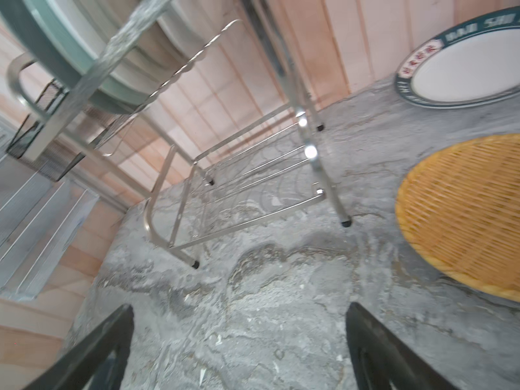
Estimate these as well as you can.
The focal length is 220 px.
Suppose you drive the end effector forward by 0.1 m. Would you still come up short of the yellow woven plate at <480, 209>? Write 1 for yes and 0 for no.
=> 1
The yellow woven plate at <480, 209> sideways from the fingers: how far? Give it in m. Leave out the unit. Use signs: + is right.
=> +0.269
